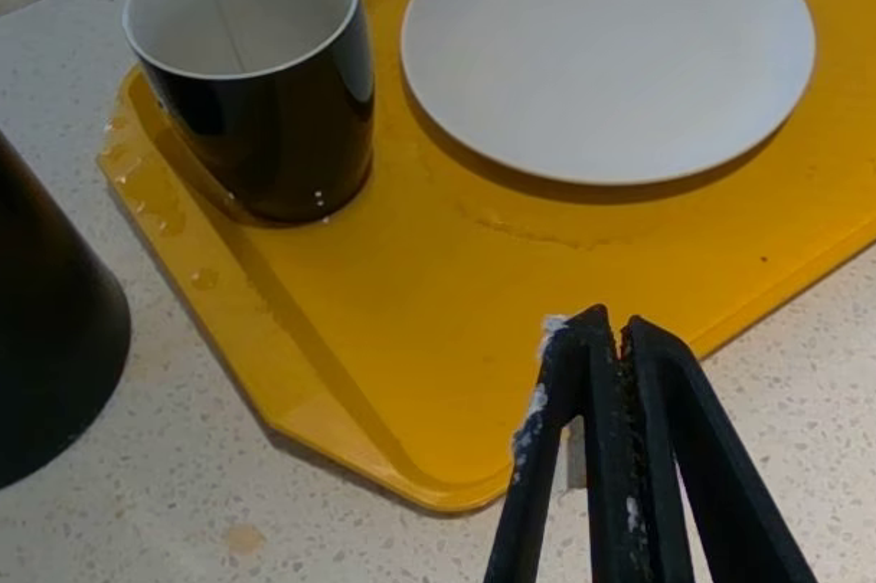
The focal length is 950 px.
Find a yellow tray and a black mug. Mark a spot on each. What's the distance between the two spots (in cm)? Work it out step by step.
Yellow tray: at (372, 311), depth ~ 40.1 cm
Black mug: at (244, 6), depth ~ 40.0 cm
Offset across the image ~ 14.1 cm
Depth offset = 40.1 - 40.0 = 0.1 cm
Total distance = sqrt(offset across the image**2 + depth offset**2) = sqrt(14.1**2 + 0.1**2) = 14.1 cm
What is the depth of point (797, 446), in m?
0.366
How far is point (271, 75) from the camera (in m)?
0.343
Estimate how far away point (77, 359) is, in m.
0.358
